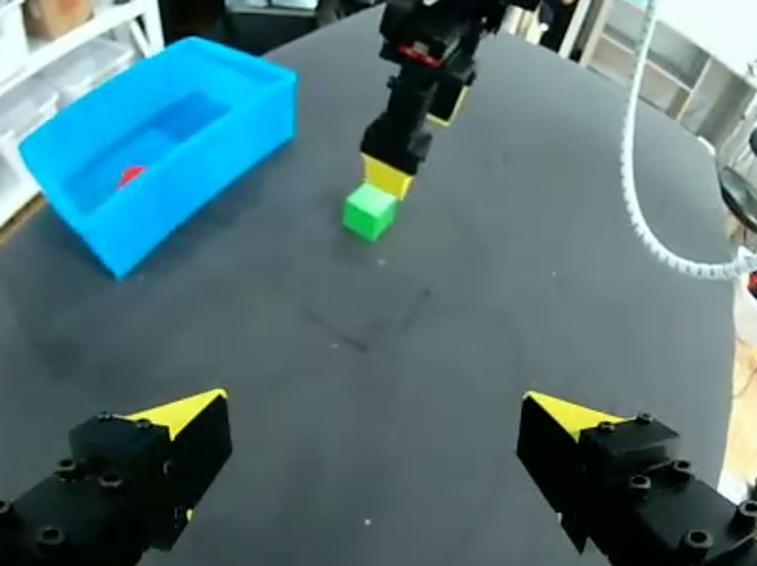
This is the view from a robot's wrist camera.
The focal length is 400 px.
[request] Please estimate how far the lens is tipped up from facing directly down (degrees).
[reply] 32
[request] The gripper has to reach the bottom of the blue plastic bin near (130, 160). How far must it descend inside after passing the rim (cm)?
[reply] 7
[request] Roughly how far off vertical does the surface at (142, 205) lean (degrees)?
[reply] 4
